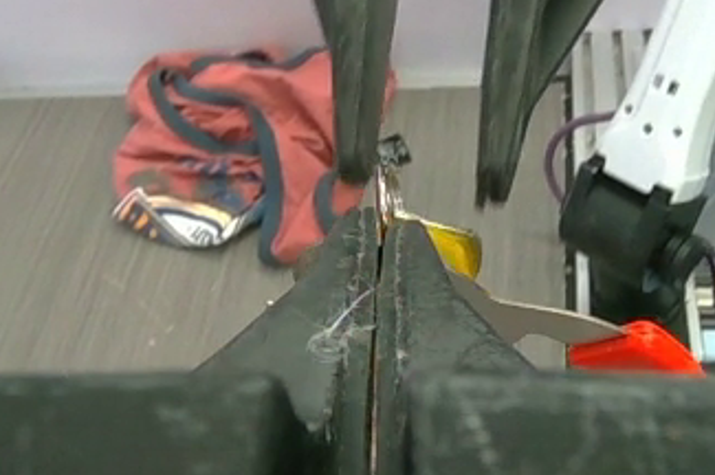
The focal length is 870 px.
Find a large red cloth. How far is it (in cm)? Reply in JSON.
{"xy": [225, 152], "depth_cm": 78.5}
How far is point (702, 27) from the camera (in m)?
0.50
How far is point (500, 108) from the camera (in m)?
0.16
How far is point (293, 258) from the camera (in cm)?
72.4
